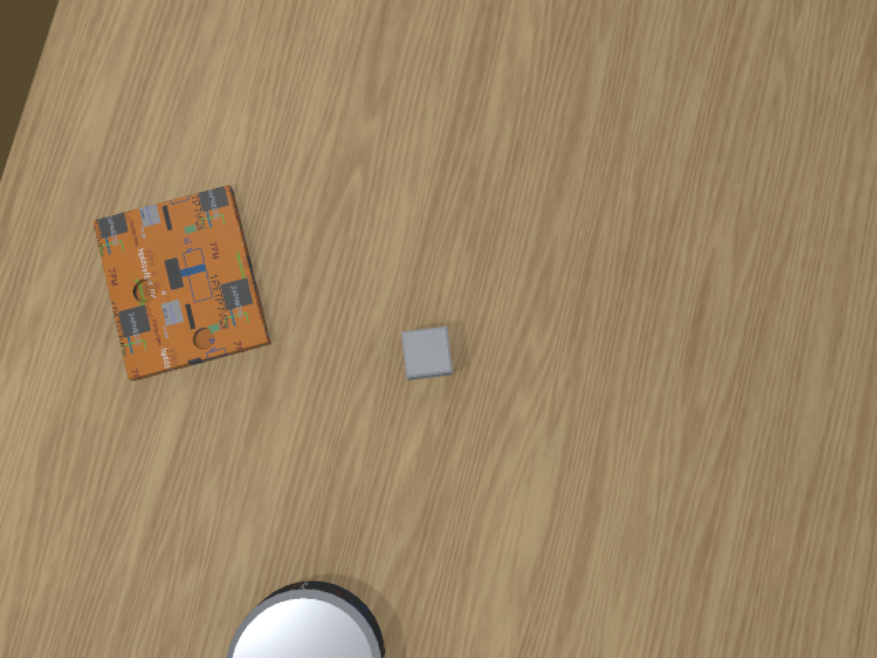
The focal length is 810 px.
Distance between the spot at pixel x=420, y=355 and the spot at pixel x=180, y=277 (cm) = 15
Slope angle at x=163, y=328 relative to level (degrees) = 0
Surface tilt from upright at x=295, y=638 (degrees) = 90
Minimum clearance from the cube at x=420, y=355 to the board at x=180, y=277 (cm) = 8
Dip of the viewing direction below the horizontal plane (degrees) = 83
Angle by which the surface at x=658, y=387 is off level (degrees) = 0
